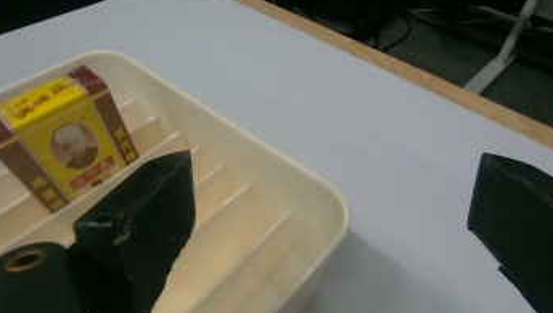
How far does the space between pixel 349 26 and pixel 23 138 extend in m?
1.77

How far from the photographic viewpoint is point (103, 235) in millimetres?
63

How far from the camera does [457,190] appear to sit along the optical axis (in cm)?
29.0

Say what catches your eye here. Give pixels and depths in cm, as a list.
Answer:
- box (57, 145): 18.5 cm

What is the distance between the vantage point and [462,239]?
0.26 metres

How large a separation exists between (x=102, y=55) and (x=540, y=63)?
1868mm

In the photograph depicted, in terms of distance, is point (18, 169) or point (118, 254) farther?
point (18, 169)

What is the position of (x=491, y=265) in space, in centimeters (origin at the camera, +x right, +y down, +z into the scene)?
(15.7, 8.0, 24.5)

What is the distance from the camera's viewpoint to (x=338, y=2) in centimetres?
158.8

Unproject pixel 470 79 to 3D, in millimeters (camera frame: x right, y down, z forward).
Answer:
(848, -338, 1474)

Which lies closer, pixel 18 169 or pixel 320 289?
pixel 18 169

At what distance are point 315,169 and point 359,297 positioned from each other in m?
0.12

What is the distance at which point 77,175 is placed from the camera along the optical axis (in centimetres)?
20.5

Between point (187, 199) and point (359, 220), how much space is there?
0.680 ft

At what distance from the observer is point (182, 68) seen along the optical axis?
16.32 inches

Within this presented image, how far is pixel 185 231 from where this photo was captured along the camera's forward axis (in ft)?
0.29

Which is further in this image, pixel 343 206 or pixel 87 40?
pixel 87 40

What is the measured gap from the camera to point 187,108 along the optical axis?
0.23m
